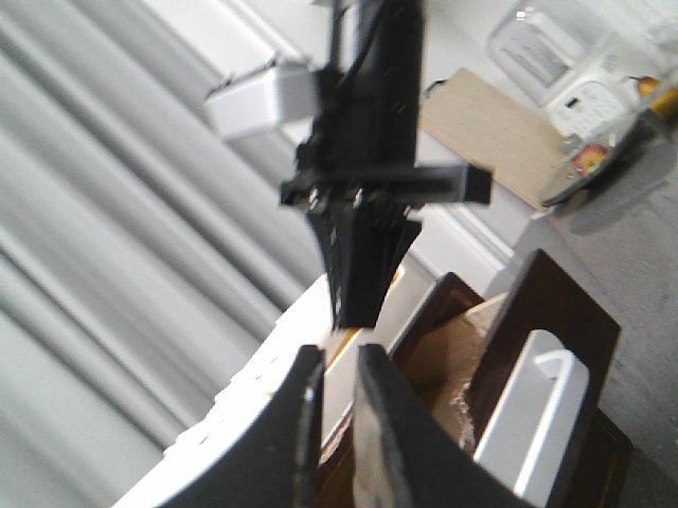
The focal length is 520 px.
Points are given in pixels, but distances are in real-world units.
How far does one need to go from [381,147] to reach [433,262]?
0.835 metres

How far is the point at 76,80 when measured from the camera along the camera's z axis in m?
0.987

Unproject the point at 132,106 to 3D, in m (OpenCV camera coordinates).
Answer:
(-0.403, -0.248, 1.028)

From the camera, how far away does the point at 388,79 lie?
26.7cm

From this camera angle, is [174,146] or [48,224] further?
[174,146]

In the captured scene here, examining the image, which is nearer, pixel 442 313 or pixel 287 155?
pixel 442 313

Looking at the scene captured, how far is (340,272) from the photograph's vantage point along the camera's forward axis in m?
0.279

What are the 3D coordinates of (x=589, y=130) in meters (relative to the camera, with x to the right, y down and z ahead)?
(0.541, -0.221, 1.139)

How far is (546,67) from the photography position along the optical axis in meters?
1.245

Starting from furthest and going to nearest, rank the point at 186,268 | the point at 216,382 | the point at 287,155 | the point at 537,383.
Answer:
the point at 287,155
the point at 186,268
the point at 216,382
the point at 537,383

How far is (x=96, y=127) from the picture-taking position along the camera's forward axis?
3.216 feet

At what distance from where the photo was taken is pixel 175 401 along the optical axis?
78.2 cm

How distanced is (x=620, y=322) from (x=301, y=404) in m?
0.604

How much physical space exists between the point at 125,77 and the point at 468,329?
2.941 ft

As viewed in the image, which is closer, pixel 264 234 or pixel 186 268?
pixel 186 268

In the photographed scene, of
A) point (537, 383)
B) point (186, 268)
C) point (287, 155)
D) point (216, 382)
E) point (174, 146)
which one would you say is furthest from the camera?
point (287, 155)

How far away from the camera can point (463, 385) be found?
279 mm

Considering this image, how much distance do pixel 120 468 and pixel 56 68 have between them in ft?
2.345

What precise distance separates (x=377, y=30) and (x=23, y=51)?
3.192 feet

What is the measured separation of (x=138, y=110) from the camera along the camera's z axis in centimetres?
102.8

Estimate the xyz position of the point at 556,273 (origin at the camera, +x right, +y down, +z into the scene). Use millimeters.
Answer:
(146, 27, 352)

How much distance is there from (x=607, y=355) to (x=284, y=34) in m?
1.102

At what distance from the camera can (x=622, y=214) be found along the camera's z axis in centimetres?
81.4
